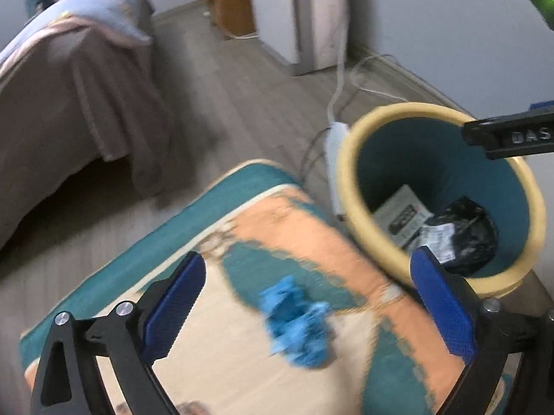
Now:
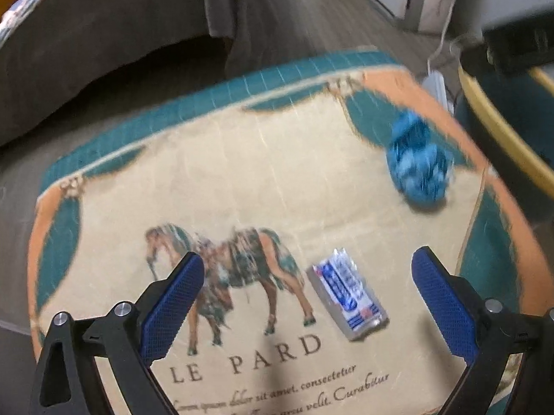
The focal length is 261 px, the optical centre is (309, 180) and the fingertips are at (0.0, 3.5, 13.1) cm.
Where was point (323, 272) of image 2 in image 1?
out of view
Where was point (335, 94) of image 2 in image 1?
[210, 257]
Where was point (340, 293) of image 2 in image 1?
out of view
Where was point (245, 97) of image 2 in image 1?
[135, 277]
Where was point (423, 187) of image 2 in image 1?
[302, 361]
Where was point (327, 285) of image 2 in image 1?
out of view
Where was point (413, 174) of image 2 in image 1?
[290, 351]
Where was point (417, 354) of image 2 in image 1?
out of view
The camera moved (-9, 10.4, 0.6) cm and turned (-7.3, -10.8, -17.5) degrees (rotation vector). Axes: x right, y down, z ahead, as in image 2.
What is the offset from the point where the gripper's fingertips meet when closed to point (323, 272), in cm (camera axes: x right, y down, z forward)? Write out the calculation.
In image 1: out of view, so can't triangulate
Depth by eye ~ 15.8 cm
Right of the camera ~ 0.9 cm
Down from the camera ~ 5.9 cm
Offset = (right, down, depth) - fingertips = (0.9, 5.9, 15.8) - (0.0, 3.5, 13.1) = (0.9, 2.4, 2.7) cm
Between the fingers? no
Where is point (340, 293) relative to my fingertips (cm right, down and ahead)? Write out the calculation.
In image 1: out of view, so can't triangulate
Depth by eye ~ 15.0 cm
Right of the camera ~ 1.9 cm
Down from the camera ~ 7.0 cm
Offset = (right, down, depth) - fingertips = (1.9, 7.0, 15.0) - (0.0, 3.5, 13.1) = (1.9, 3.5, 1.9) cm
Between the fingers? no
